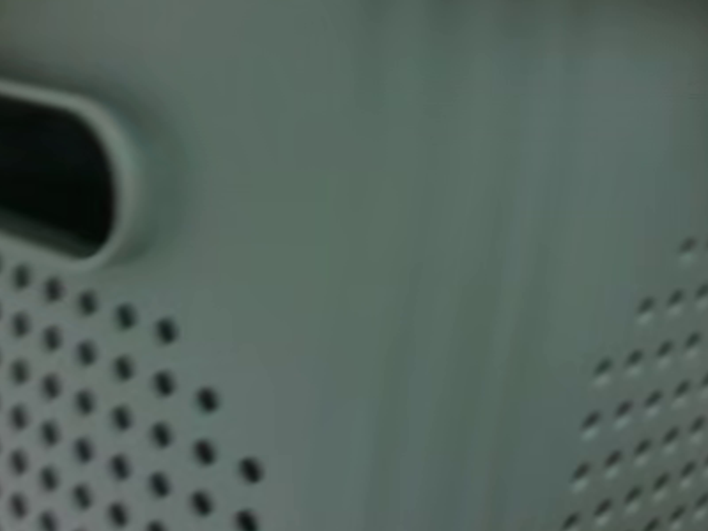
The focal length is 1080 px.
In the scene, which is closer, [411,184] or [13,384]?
[411,184]

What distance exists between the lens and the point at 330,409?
180 millimetres

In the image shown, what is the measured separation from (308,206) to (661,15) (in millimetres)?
64

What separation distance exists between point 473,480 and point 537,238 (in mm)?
44

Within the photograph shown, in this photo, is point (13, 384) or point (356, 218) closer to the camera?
point (356, 218)

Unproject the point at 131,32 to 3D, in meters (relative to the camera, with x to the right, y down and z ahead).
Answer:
(-0.038, -0.039, 0.180)

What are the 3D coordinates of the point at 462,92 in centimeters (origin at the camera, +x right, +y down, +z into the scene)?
(1.6, -2.6, 16.3)

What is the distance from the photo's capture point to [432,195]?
6.62 inches

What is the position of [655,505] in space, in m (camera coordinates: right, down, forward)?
(0.064, 0.051, 0.238)

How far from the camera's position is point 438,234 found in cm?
17.0

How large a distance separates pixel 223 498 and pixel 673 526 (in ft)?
0.363

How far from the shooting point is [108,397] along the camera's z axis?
206 mm

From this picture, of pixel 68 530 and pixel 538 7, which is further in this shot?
pixel 68 530

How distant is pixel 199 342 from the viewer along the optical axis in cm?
18.9

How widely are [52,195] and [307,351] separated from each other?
67mm

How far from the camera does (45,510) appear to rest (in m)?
0.228

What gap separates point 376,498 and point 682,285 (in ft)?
0.248

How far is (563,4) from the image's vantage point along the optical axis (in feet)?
0.534

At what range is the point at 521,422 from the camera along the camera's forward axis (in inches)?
7.54

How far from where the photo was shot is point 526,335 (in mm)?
185

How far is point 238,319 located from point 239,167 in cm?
2.7
